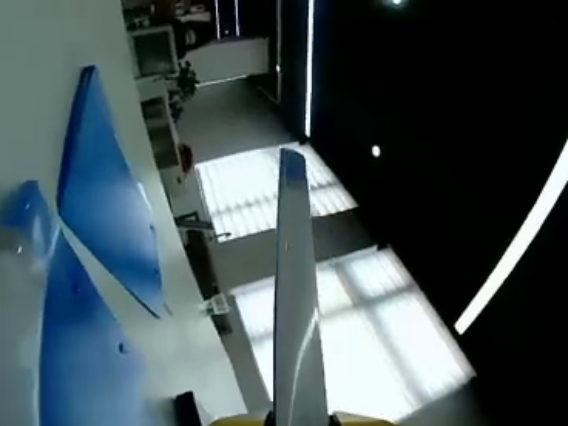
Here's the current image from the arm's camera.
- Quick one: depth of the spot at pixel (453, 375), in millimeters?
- 2318 mm
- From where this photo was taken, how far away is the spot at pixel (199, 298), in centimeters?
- 132.8 cm
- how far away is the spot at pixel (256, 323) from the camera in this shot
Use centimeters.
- 291.2 cm
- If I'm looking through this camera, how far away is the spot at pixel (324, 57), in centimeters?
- 438.3 cm
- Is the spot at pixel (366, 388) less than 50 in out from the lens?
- nope
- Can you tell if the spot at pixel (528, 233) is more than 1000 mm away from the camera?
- yep
